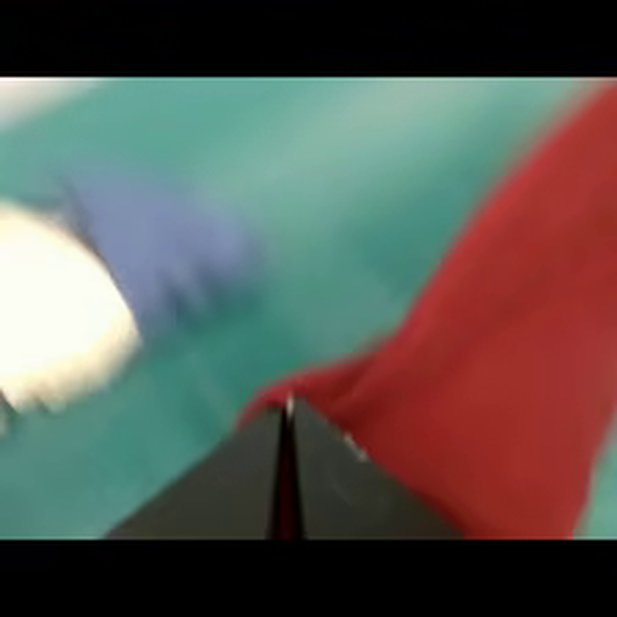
**What's the camera depth reading for the point at (409,161)? Report lengths in millimeters. Digits only.**
840

**What's the camera depth reading for the point at (249,249)? Report lengths in millimeters. Digits only.**
743

**What's the camera depth reading for the point at (56,312)? Report lengths in millimeters. Digits only.**
635

**What's the camera depth reading for the point at (45,111)? Report lengths in millimeters. Digits only.**
904

**What's the camera depth reading for the point at (436,218)? Report lengths in millimeters. Digits only.**
791

**What's the camera depth reading for the point at (213,172)? Report lengths in millimeters. Digits only.**
839

**Along the viewing direction, how far away is the point at (139,229)? Report lengths in millimeters. Digits only.**
697

